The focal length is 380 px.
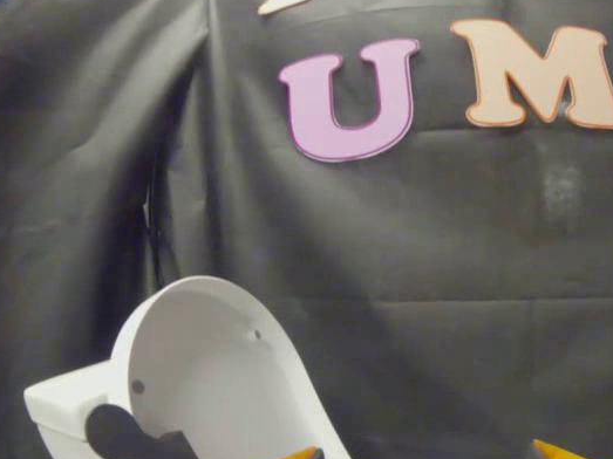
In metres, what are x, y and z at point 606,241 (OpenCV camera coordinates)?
(0.562, -0.001, 0.574)

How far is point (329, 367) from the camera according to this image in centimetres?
76.6

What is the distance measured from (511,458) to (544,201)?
2.044 feet

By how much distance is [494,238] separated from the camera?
66.5 cm

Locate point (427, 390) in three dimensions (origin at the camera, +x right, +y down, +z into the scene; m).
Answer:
(0.230, 0.367, 0.672)

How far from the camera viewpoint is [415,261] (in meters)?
0.717

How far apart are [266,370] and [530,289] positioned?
50.4cm

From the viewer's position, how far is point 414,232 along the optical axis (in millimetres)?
726

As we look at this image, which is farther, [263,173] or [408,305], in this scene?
[263,173]

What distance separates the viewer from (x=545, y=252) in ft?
2.041

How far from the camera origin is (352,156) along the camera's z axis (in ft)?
2.590

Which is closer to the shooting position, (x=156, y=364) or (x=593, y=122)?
(x=156, y=364)

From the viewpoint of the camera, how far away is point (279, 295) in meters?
0.821

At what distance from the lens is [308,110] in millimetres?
840

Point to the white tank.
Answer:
(61, 422)

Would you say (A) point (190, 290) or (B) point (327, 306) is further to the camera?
(B) point (327, 306)

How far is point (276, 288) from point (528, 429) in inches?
24.98

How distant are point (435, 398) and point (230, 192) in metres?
0.683
